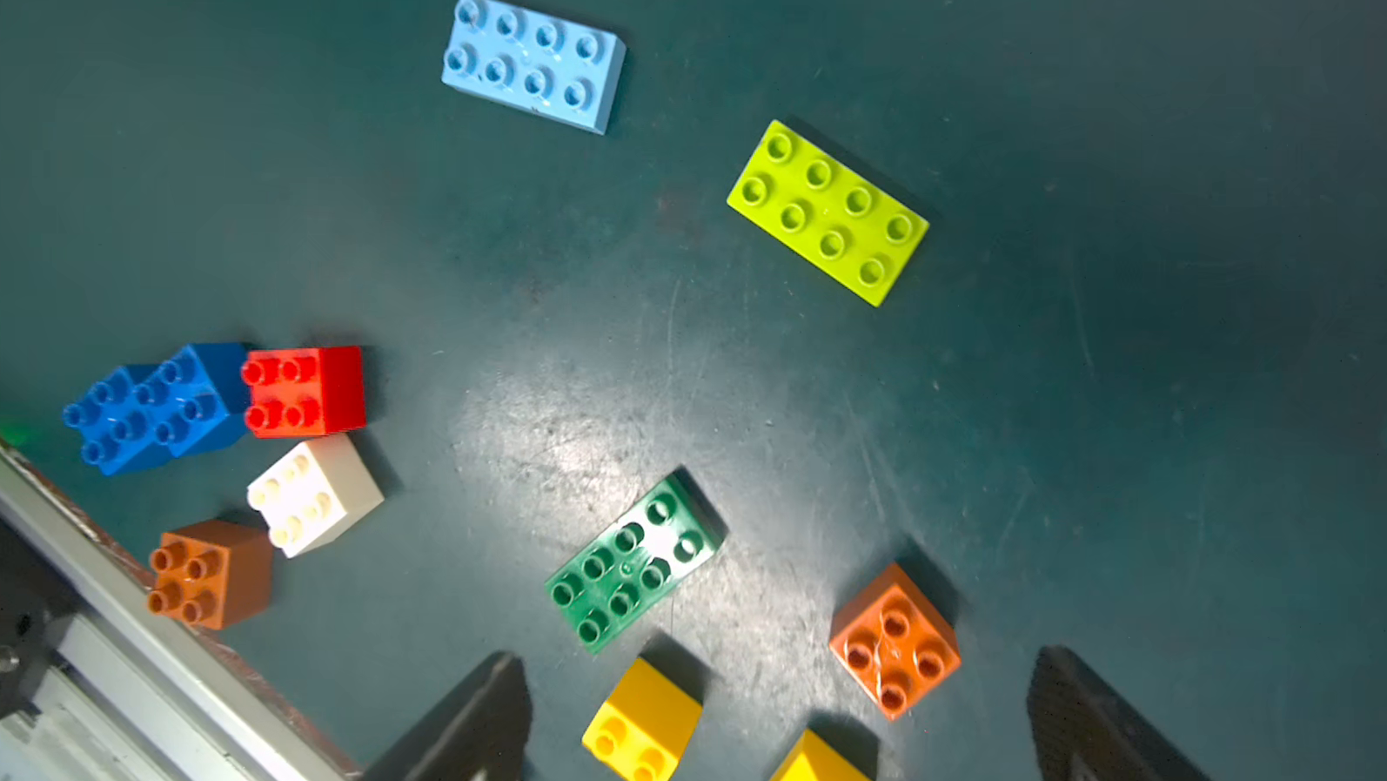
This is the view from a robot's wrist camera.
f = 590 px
Query: In pixel coordinates with the origin at the top-left and y increasing downward, which has the smaller y value: the lime brick at column 801, row 193 or the orange brick at column 894, row 639?
Result: the lime brick
Query: If this photo were flipped upside down, would the light-blue brick at column 523, row 58 appear below the orange brick at column 894, row 639?
Result: yes
Query: If the camera were centred on the light-blue brick at column 523, row 58 and should pan to centre the lime brick at column 801, row 193, which pan direction would be an error, left or right?
Result: left
Query: If the light-blue brick at column 523, row 58 were pulled directly toward the orange brick at column 894, row 639, would it move to the left or right in the image?
Result: right
